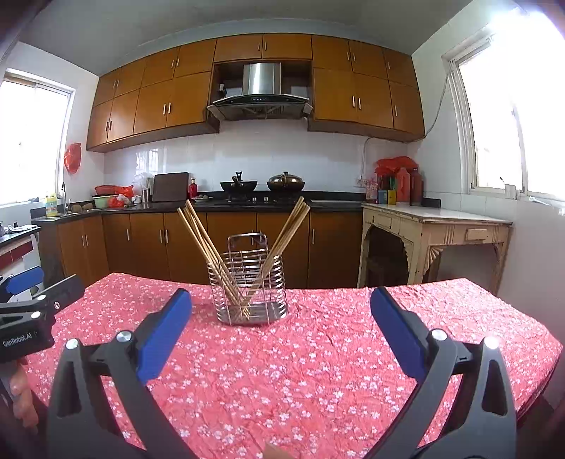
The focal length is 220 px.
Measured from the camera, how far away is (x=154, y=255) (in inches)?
62.63

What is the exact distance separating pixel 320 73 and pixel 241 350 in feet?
6.591

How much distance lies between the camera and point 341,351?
1.037 ft

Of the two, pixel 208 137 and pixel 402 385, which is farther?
pixel 208 137

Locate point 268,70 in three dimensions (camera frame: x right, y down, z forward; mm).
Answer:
(-118, -1437, 1560)

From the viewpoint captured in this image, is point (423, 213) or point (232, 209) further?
point (232, 209)

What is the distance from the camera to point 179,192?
1.981 meters

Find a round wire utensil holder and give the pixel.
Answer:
(249, 286)

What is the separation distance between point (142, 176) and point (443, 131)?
2985 mm

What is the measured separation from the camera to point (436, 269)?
155.1cm

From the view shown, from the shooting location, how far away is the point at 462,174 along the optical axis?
1.206 metres

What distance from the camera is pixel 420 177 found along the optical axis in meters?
1.698

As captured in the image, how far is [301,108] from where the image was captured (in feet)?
5.491

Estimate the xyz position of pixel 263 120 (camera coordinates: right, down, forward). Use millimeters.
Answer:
(-179, -1079, 1949)

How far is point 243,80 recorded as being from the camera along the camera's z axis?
5.270 feet

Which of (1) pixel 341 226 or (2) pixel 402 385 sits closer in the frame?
(2) pixel 402 385

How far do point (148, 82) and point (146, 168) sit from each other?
3.171 feet

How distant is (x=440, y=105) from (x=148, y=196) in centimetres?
297.6

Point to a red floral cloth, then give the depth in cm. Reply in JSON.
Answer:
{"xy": [318, 360], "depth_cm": 29.7}
